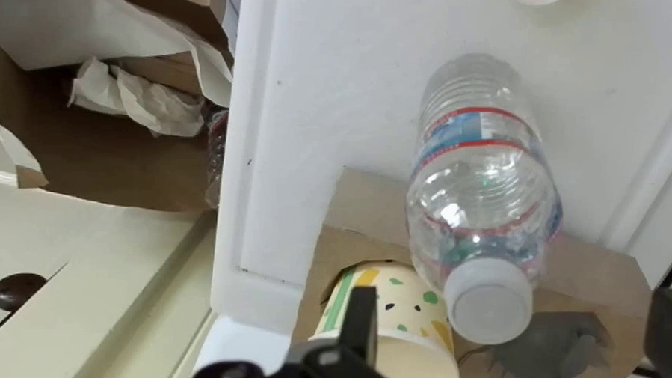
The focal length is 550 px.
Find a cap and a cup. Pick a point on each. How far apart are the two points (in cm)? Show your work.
Cap: at (488, 291), depth ≈ 17.0 cm
Cup: at (415, 338), depth ≈ 28.3 cm
Gap in the image plane ≈ 3.8 cm
Depth gap = 28.3 - 17.0 = 11.3 cm
Total distance = sqrt(gap in the image plane^2 + depth gap^2) = sqrt(3.8^2 + 11.3^2) = 11.9 cm
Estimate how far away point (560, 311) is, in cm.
33.0
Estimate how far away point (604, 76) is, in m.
0.326
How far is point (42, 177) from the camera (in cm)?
51.2
